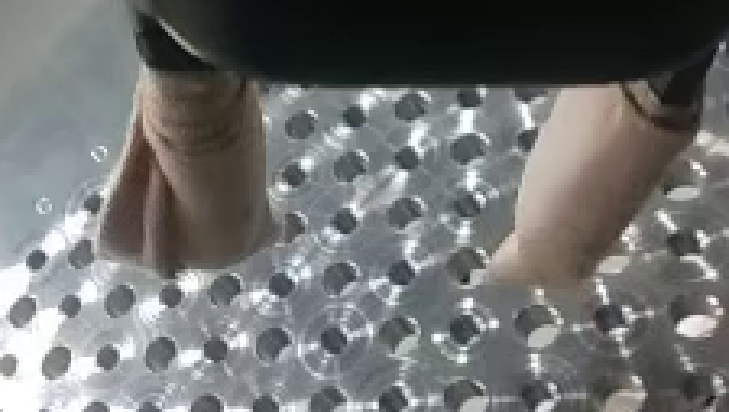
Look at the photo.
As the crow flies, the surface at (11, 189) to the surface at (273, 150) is 0.079 m.
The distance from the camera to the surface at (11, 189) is 0.266 m.
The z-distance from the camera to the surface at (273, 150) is 0.238 m.
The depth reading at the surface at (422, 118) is 0.226 m.
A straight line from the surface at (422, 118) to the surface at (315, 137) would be 0.027 m long.
